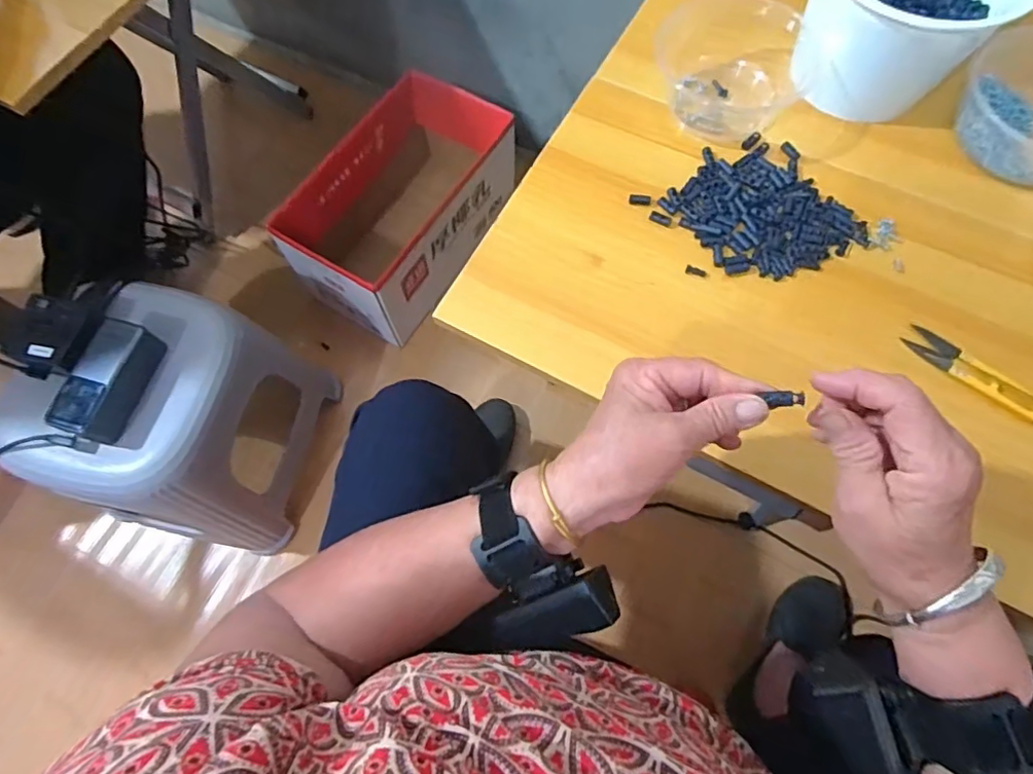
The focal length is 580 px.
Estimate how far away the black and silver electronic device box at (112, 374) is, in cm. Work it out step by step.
Endpoints: (137, 324), (76, 437)
True size ≈ 14.3 cm
Size in the image = √((137 - 76)² + (437 - 324)²) = 128 px
Depth = focal length · true size / size in the image = 580 · 14.3 / 128 = 64.8 cm
